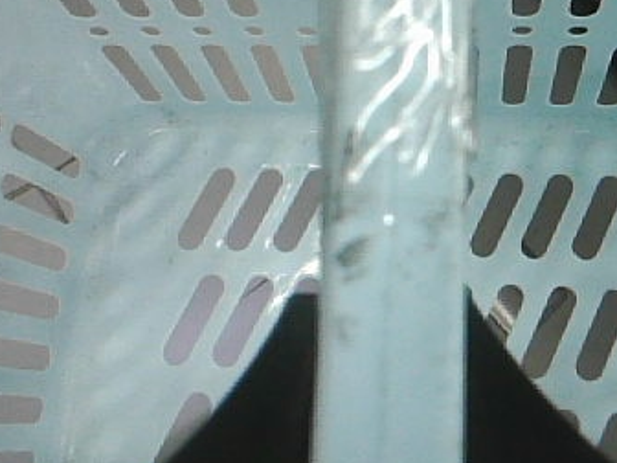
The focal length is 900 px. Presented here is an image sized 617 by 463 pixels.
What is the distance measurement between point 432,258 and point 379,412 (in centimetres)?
1.5

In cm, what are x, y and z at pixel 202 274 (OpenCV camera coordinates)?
(-3.8, 1.5, 34.0)

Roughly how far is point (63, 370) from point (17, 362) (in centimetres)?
2.2

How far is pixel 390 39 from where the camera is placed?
0.089 meters

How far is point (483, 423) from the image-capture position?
8.5 centimetres

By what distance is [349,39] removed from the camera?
0.297 feet

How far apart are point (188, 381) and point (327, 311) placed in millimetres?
257

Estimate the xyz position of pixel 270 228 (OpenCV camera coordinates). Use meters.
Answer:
(-0.014, -0.001, 0.340)

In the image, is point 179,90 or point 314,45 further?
point 179,90

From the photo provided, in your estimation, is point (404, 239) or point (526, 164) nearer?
point (404, 239)

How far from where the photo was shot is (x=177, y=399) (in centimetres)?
33.2

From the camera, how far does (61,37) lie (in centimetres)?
29.4

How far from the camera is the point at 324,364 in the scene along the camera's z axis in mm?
83

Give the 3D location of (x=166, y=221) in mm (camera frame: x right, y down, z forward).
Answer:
(-53, -4, 345)

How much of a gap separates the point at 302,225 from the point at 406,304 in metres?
0.256

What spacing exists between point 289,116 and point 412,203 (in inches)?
10.40

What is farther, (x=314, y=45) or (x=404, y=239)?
(x=314, y=45)

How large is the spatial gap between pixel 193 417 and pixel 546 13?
0.599ft

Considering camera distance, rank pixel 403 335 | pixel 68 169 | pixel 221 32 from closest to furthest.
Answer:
pixel 403 335
pixel 221 32
pixel 68 169

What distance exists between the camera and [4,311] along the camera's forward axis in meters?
0.307

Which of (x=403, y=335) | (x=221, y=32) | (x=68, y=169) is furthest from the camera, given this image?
(x=68, y=169)

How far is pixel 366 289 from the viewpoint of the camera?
85mm

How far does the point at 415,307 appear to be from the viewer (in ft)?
0.273
